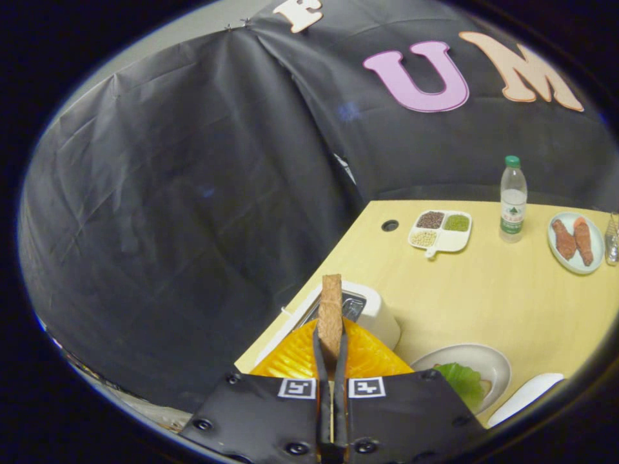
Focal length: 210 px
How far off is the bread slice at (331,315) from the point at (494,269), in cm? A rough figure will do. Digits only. 41
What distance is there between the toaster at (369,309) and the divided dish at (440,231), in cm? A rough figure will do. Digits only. 36
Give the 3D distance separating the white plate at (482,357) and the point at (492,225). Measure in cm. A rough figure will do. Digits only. 38
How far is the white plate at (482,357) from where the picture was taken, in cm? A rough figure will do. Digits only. 18
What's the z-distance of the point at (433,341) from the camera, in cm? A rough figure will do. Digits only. 27
